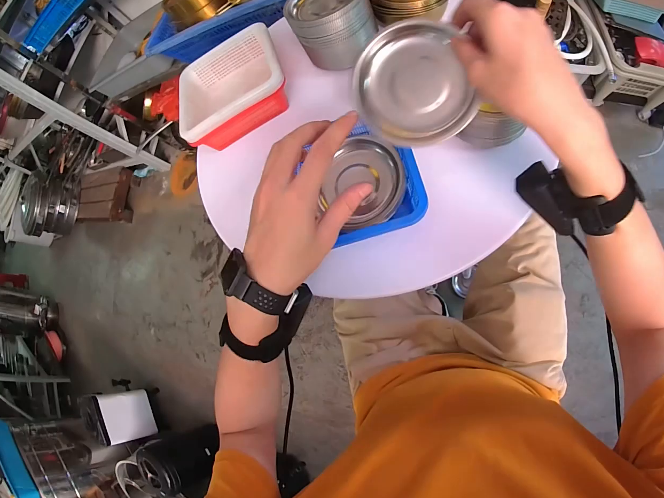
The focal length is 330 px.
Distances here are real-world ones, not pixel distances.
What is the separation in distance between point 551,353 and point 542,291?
4.12 inches

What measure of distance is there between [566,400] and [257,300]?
3.705 feet

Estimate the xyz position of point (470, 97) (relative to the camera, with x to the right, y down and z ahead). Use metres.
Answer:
(0.111, -0.125, 0.231)

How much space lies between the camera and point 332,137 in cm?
24.0

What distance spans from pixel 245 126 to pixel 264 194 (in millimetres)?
264

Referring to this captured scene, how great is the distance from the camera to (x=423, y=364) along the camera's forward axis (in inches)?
20.41

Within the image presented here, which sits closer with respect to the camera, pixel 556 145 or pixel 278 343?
pixel 556 145

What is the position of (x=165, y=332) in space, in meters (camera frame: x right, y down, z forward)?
(-0.858, 0.430, 1.473)

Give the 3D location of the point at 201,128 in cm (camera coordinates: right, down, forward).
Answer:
(-19.5, -16.6, 42.4)

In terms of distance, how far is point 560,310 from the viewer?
0.418 meters

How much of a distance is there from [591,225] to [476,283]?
42.5 centimetres

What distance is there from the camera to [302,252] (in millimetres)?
263

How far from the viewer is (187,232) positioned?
1.541 metres

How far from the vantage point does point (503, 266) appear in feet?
1.634

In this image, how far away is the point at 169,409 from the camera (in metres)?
1.406

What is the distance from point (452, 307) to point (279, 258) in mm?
823

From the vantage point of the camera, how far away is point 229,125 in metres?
0.439

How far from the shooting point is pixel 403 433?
28.6 cm

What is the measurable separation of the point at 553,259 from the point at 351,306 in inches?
14.74
